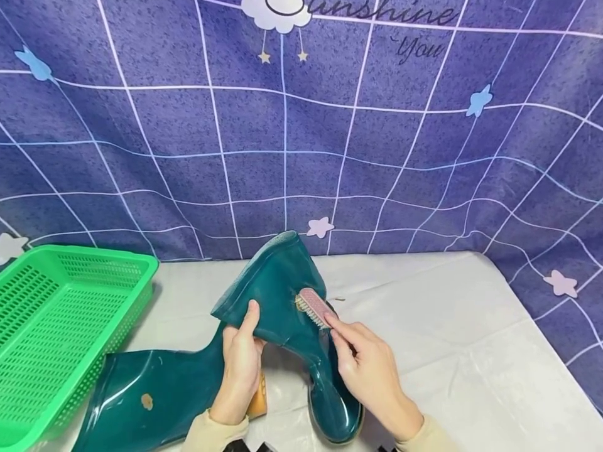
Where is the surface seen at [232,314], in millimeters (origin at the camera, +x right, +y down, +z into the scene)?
(-93, 132, 413)

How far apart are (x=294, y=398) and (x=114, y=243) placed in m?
0.512

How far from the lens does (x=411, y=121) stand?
0.437 meters

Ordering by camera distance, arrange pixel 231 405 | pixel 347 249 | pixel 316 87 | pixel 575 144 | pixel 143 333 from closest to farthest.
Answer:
pixel 231 405
pixel 316 87
pixel 575 144
pixel 143 333
pixel 347 249

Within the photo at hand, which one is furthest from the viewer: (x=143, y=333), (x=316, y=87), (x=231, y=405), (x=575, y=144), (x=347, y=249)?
(x=347, y=249)

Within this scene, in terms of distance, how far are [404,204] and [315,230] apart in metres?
0.202

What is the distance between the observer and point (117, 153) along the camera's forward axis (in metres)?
0.518

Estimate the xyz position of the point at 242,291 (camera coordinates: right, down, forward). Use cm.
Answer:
(-8.1, 10.0, 41.9)

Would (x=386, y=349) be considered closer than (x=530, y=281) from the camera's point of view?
Yes

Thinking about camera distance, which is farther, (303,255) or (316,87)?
(303,255)

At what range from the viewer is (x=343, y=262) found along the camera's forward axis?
0.725 meters

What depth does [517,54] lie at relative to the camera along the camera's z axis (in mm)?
402

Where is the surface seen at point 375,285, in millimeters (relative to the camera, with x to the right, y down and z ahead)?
(171, 151, 677)

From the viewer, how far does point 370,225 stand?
66.8 centimetres

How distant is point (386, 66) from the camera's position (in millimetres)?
380

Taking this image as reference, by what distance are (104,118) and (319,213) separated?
39.5 cm

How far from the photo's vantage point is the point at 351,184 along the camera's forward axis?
1.905ft

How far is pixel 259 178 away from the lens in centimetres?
55.3

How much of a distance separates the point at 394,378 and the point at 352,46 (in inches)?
18.65

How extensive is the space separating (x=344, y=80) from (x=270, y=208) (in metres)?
0.298

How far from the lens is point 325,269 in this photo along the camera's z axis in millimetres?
710

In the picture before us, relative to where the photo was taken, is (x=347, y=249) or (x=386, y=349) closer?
(x=386, y=349)

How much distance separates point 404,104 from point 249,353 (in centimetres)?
42.5
